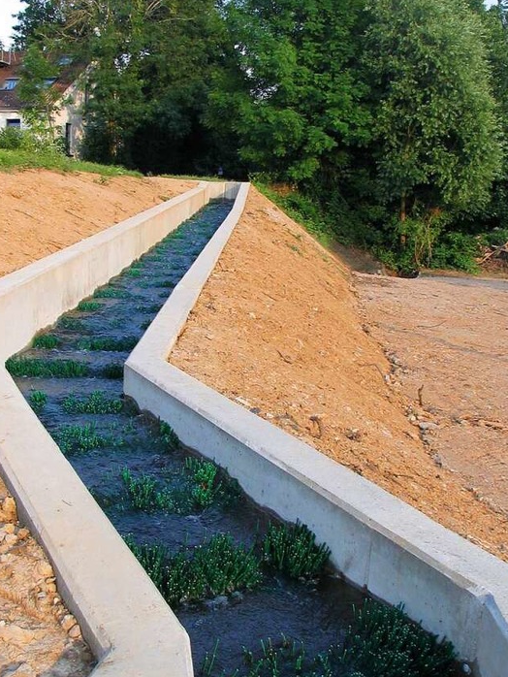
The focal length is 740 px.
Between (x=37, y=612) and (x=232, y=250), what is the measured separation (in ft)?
32.2

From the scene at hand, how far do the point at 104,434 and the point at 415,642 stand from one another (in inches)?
107

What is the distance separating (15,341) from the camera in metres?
6.76

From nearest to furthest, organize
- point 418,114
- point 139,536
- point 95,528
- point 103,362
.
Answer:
1. point 95,528
2. point 139,536
3. point 103,362
4. point 418,114

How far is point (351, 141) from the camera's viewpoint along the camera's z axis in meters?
28.1

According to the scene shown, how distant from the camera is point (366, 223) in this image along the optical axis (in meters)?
30.1

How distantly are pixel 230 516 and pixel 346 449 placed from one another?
1.44 m

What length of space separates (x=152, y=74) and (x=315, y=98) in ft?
44.1

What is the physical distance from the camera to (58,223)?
11290 mm

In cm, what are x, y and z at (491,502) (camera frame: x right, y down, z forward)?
(175, 122, 549)

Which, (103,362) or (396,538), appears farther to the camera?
(103,362)

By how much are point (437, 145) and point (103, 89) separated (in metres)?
17.7

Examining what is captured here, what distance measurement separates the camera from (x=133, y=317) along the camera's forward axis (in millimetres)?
8326

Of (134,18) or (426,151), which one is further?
(134,18)

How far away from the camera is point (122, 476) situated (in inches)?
174

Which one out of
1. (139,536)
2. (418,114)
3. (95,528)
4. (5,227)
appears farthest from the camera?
(418,114)

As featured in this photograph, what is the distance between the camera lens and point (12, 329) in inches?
265

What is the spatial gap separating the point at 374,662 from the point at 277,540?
819mm

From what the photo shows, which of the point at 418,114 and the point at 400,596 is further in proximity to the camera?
the point at 418,114

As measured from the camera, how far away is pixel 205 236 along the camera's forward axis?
621 inches

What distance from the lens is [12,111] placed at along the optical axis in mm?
40588

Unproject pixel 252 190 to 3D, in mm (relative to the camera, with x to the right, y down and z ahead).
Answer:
(-50, -4807, 24101)

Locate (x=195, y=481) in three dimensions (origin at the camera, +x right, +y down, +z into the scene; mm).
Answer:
(-345, 841, 4333)
